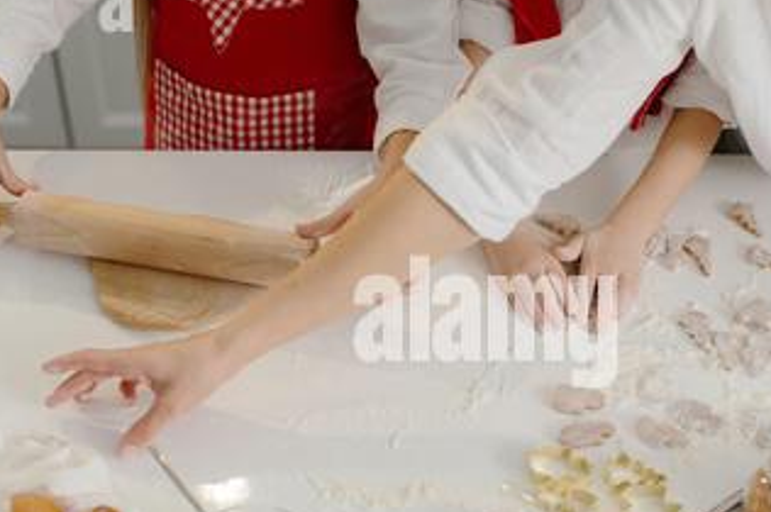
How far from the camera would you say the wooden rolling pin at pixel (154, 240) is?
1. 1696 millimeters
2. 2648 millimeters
1
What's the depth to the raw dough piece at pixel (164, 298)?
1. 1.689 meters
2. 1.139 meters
1
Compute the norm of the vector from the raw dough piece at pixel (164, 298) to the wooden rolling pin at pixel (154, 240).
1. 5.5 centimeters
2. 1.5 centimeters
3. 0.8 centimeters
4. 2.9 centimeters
1
